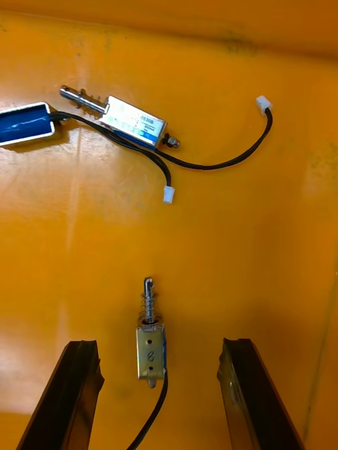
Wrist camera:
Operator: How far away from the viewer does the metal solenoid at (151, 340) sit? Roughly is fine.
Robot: About 0.14 m
